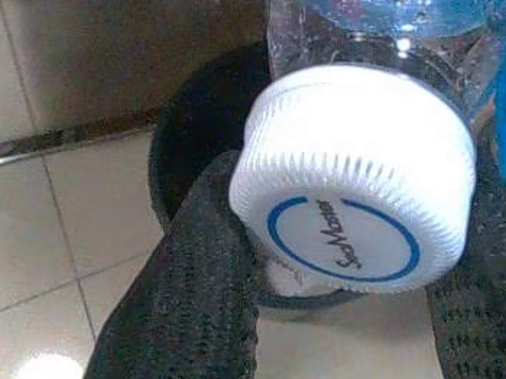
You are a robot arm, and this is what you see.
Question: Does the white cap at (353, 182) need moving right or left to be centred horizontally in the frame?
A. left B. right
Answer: A.

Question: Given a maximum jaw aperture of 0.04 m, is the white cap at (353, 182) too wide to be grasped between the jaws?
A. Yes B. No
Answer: B.

